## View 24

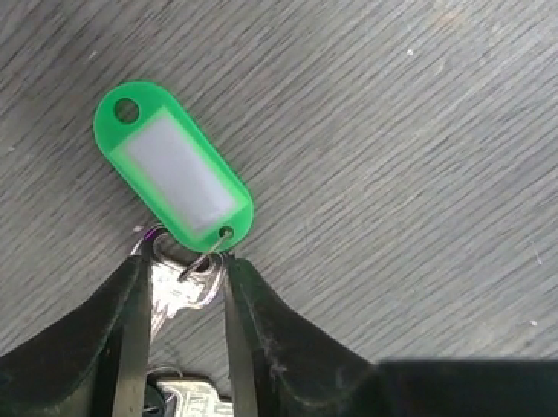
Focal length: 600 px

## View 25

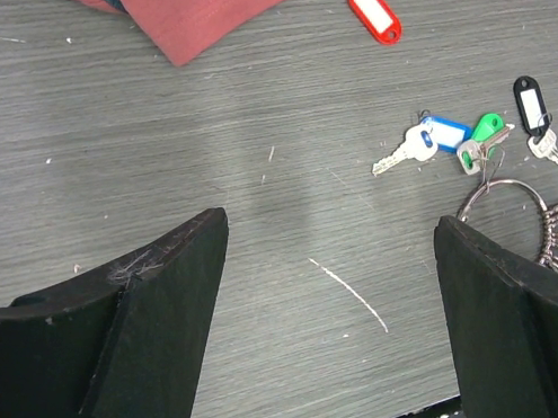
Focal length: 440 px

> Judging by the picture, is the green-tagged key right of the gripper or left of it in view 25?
right
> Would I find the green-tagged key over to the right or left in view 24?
left
